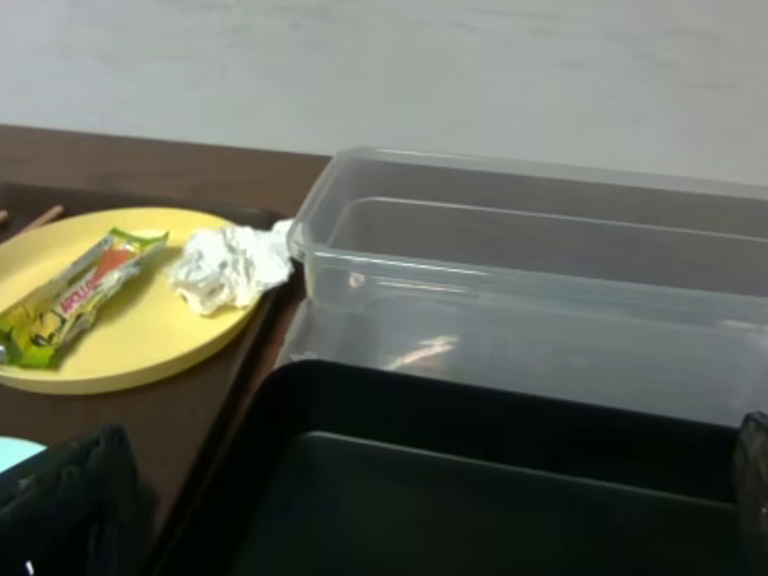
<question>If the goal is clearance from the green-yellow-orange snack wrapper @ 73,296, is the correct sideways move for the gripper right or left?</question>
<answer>right</answer>
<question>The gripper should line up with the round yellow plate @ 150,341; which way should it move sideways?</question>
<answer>left</answer>
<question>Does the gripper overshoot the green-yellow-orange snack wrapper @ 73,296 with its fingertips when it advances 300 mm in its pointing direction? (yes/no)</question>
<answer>yes</answer>
